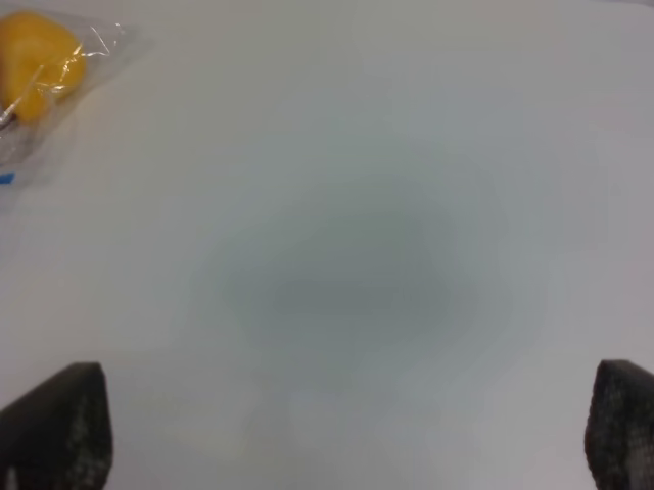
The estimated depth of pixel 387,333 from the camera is 40.4 cm.
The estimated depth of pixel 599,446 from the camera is 12.1 cm.
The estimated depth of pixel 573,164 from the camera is 47.6 cm.
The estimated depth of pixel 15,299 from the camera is 41.0 cm.
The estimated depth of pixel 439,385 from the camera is 38.6 cm.
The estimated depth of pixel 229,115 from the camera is 49.1 cm.
